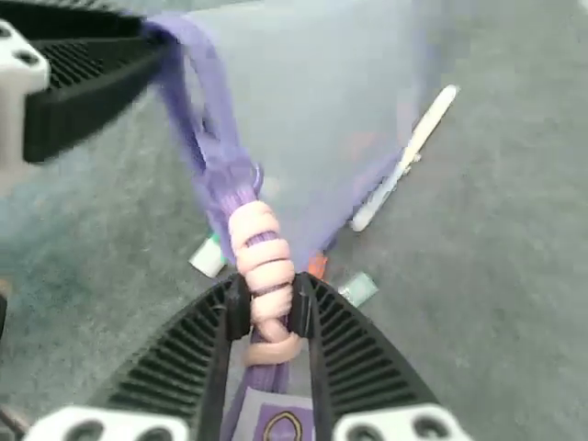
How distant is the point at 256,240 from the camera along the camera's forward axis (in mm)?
132

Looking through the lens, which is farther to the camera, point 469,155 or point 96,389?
point 469,155

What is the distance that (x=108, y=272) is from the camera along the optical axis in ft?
0.955

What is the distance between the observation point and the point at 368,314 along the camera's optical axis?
1.035 ft

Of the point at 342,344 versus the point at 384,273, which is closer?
the point at 342,344

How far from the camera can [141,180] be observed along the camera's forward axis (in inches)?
12.00

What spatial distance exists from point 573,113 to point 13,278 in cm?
46.9

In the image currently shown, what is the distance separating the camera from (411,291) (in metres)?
0.323

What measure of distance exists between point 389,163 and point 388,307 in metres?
0.110

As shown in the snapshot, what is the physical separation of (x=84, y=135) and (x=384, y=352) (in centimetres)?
10.7

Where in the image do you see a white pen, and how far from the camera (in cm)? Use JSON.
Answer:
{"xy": [404, 156], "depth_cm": 33.8}

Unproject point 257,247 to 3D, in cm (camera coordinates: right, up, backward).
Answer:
(-1.4, -0.8, -12.9)

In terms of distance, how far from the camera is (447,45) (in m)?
0.363

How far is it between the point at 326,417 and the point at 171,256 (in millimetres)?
241

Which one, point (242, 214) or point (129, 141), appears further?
point (129, 141)

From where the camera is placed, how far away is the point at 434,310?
1.062 ft

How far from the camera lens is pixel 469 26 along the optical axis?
0.369 meters

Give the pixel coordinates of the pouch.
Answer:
[312,110]

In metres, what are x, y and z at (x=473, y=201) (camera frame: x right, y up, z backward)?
(0.141, 0.016, -0.344)
